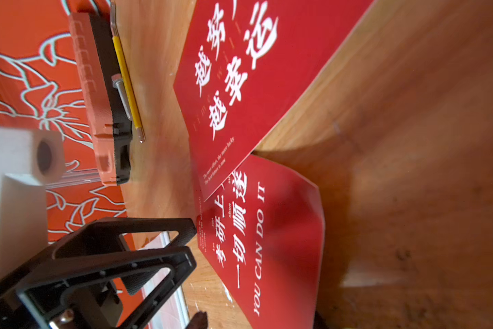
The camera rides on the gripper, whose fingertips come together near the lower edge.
* **forward reach from the jaw tips to the red card at [260, 46]:** 1.7 inches.
* **Image-frame vertical shift to point the jaws at the red card at [260, 46]:** Up.
